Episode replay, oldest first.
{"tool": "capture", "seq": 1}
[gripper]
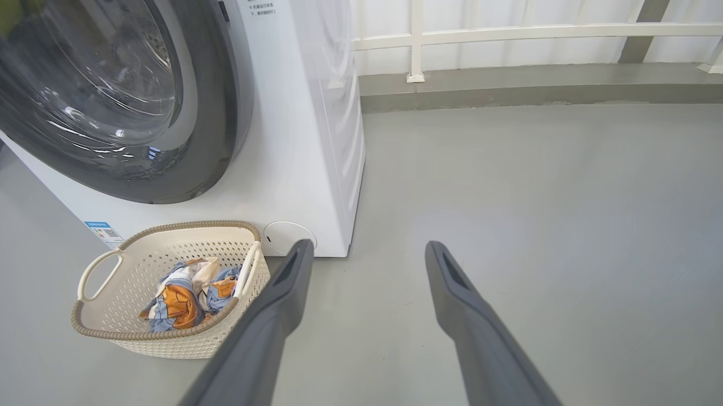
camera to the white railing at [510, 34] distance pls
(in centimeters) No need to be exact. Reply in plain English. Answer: From the lens, the white railing at [510, 34] is about 97 centimetres away.
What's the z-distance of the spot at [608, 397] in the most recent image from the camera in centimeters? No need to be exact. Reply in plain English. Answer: The camera is separated from the spot at [608, 397] in the most recent image by 36 centimetres.
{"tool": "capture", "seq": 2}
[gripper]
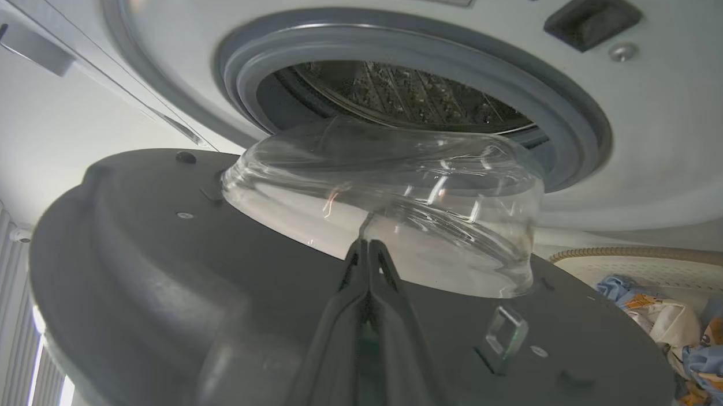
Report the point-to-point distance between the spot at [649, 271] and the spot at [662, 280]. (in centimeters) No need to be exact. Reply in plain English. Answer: From the spot at [649, 271] to the spot at [662, 280] it is 3 centimetres.
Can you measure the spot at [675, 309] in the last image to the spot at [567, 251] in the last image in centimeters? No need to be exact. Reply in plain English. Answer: The straight-line distance between the spot at [675, 309] in the last image and the spot at [567, 251] in the last image is 13 centimetres.
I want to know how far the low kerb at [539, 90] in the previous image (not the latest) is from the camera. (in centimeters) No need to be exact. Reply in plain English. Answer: Looking through the camera, the low kerb at [539, 90] in the previous image (not the latest) is about 95 centimetres away.
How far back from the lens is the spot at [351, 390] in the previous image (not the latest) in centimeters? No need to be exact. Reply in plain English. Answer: The distance from the camera to the spot at [351, 390] in the previous image (not the latest) is 40 centimetres.
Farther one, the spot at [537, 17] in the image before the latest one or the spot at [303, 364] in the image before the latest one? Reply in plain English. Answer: For the spot at [537, 17] in the image before the latest one versus the spot at [303, 364] in the image before the latest one, the deeper object is the spot at [537, 17] in the image before the latest one.
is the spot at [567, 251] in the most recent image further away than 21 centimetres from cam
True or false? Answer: True.
